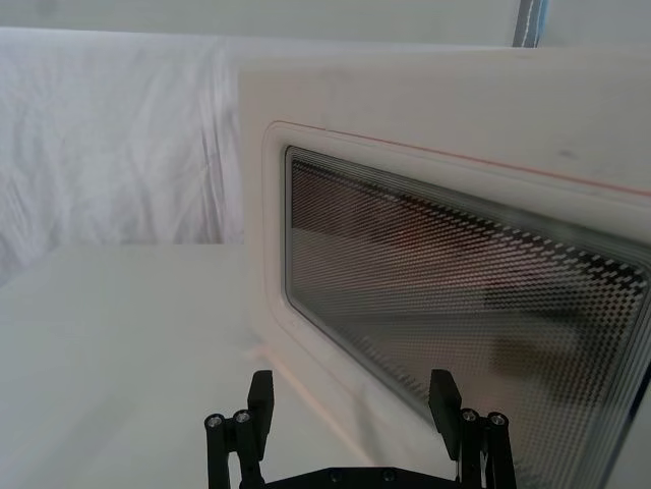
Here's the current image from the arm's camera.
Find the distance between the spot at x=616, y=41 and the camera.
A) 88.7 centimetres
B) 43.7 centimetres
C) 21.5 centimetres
A
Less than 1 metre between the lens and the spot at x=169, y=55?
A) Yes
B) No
A
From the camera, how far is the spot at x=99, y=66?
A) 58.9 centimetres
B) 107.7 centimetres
A
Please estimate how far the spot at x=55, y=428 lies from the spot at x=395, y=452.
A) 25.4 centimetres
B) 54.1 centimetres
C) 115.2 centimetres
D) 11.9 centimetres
A
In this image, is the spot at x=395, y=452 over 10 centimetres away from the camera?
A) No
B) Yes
B
